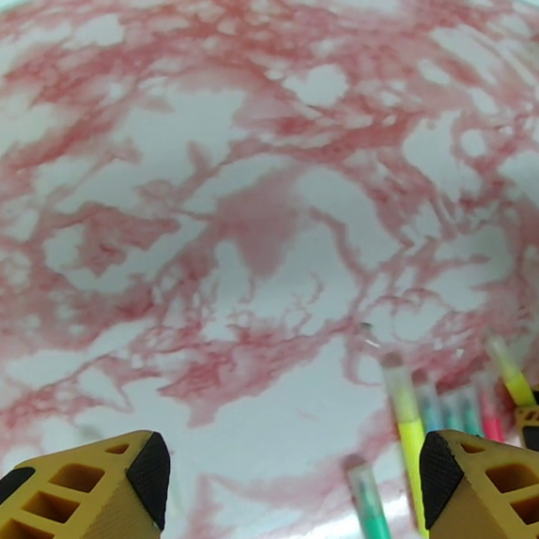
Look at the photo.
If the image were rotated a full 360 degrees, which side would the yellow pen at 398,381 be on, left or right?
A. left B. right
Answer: B
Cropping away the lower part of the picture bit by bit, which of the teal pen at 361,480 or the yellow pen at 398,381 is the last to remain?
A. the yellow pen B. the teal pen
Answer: A
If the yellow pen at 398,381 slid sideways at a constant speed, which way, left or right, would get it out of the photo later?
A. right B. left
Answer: B
